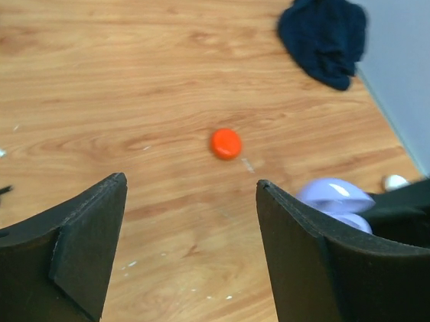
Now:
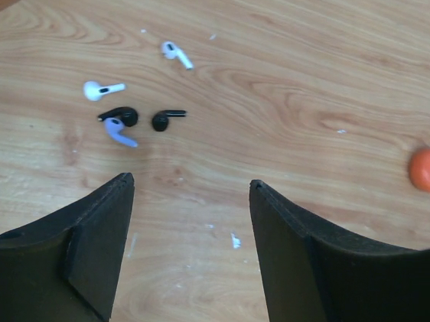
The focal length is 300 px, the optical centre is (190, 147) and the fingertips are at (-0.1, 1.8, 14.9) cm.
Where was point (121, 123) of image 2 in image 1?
out of view
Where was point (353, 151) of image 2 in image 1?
[163, 157]
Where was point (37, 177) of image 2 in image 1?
out of view
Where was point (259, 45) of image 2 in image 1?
[56, 118]
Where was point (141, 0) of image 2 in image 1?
out of view
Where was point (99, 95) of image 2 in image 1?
out of view
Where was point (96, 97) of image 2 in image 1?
out of view
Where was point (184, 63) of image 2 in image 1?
out of view
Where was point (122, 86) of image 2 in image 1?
out of view
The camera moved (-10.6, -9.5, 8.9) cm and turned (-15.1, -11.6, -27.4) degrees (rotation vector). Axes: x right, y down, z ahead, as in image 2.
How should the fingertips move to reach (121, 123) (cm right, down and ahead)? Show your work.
In image 1: out of view, so can't triangulate
Depth by eye ~ 24.7 cm
Right of the camera = (x - centre x) * depth / focal length = (121 - 190) * 24.7 / 300 = -5.7 cm
Down from the camera = (y - centre y) * depth / focal length = (123 - 147) * 24.7 / 300 = -2.0 cm
From the fingertips = (right, down, depth) - fingertips = (-5.7, -2.0, 24.7) - (-0.1, 1.8, 14.9) = (-5.6, -3.8, 9.8) cm
Between the fingers? no
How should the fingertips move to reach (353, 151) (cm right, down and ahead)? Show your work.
In image 1: (163, 157)
Lens distortion: small
Without the rotation = (163, 157) rotated by (15.1, 11.6, 27.4) degrees = (240, 80)
Shift in x = 240 - 353 = -113 px
Pixels from centre = 240 - 190 = 50 px
Depth = (focal length * move right - pixels from centre * move ahead) / shift = (300 * (-10.6) - 50 * 8.9) / (-113) = (-3180 - 445) / (-113) = -3625 / (-113) = 32.1 cm
Right of the camera ~ 17.7 cm
Down from the camera ~ 0.5 cm
From the fingertips = (right, down, depth) - fingertips = (17.7, 0.5, 32.1) - (-0.1, 1.8, 14.9) = (17.8, -1.3, 17.2) cm
Between the fingers? no
